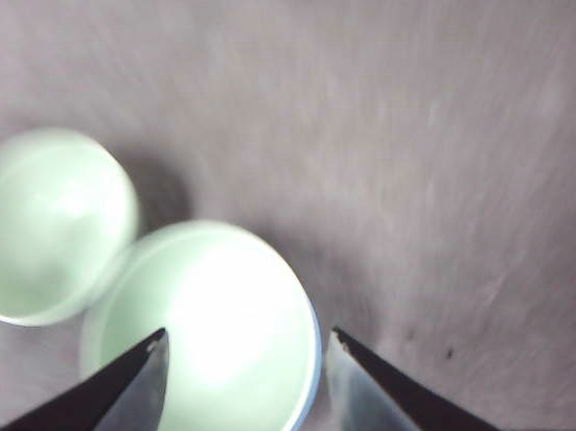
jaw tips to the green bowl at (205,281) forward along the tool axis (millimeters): 169
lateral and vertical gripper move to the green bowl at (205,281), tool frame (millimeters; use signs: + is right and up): [-29, -61]
